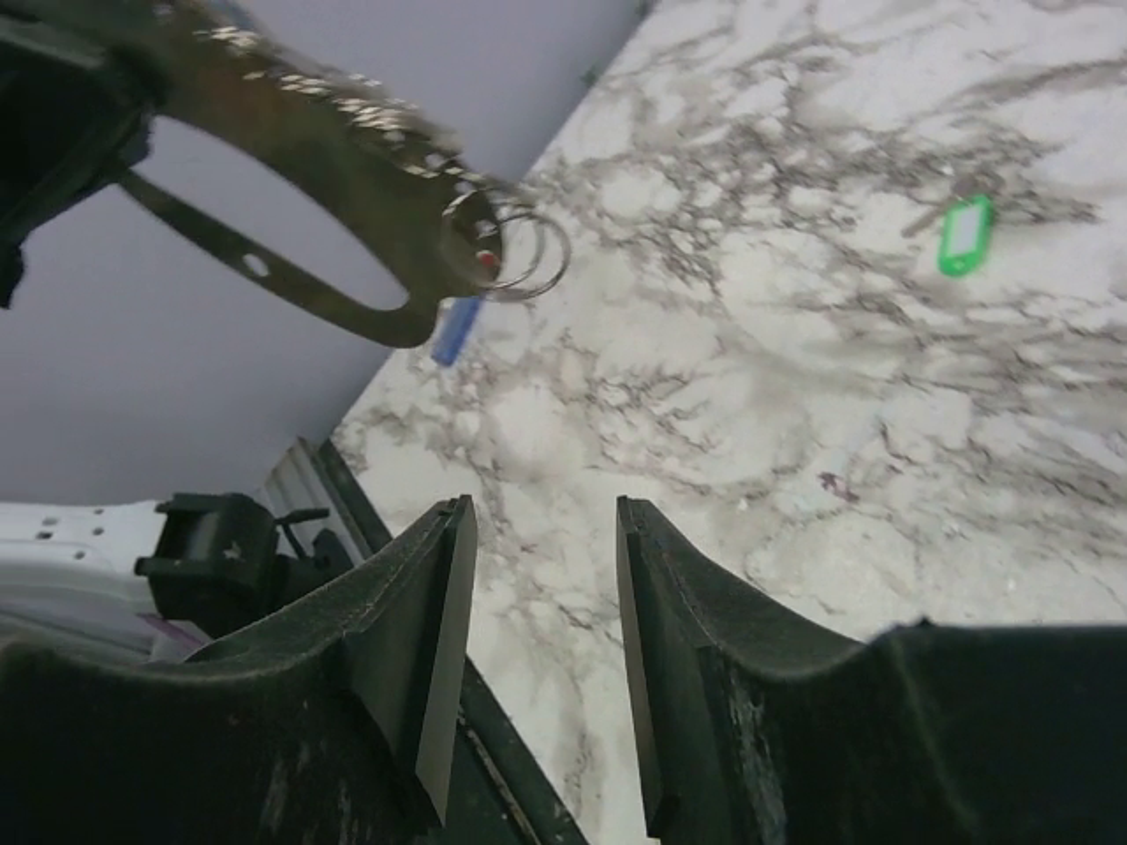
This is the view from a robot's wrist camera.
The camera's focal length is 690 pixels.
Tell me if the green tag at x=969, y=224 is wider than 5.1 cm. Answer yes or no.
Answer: No.
